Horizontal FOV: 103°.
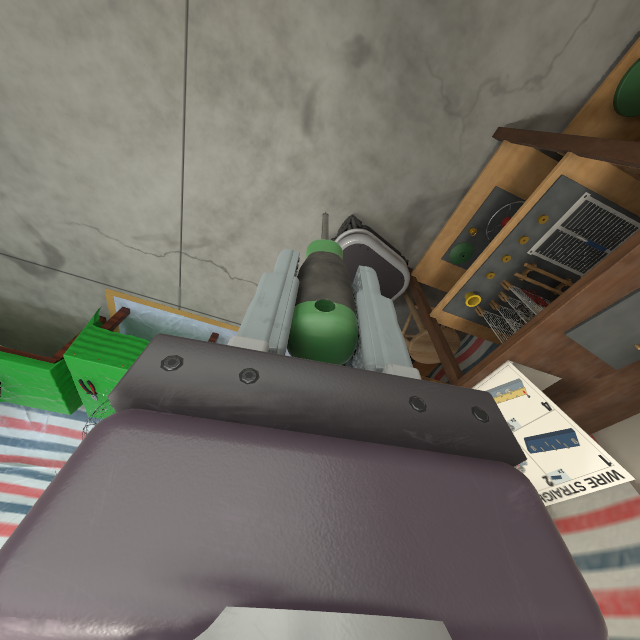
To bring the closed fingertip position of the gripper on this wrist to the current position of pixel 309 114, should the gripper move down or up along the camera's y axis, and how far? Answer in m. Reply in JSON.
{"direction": "up", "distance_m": 0.782}

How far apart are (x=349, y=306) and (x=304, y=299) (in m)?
0.02

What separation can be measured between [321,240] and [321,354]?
3.73 inches

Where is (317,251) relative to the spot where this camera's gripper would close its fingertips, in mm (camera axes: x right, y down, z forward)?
(-4, -19, 9)

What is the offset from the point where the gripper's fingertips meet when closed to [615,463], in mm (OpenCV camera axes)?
(617, 325, 384)

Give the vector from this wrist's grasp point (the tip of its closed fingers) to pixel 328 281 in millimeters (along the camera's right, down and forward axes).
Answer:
(2, 6, -28)

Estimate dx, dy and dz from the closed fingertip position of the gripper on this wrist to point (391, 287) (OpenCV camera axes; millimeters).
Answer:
(334, -129, 1050)

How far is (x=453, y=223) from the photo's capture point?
3.758 feet

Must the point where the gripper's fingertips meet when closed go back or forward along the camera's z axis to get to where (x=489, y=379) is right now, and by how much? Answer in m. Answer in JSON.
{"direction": "forward", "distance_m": 0.575}

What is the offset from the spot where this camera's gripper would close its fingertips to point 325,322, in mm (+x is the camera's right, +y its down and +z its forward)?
(0, 25, -51)

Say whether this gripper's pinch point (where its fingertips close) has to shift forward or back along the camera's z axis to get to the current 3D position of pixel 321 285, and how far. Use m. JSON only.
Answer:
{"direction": "back", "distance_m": 0.032}

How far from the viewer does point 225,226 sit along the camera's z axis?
1.30 metres

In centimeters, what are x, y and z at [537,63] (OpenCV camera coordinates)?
(75.6, -89.2, 88.7)

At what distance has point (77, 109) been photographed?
1.02 meters

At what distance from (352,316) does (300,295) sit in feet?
0.09

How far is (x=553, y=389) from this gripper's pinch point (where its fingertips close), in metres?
0.95

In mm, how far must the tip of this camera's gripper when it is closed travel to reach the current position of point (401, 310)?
1526

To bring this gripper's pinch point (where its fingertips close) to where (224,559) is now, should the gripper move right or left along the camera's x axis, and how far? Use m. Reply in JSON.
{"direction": "left", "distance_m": 0.016}

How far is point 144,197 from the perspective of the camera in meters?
1.23

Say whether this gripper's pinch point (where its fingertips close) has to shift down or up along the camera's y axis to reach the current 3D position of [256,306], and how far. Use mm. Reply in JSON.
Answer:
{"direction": "down", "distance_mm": 19}
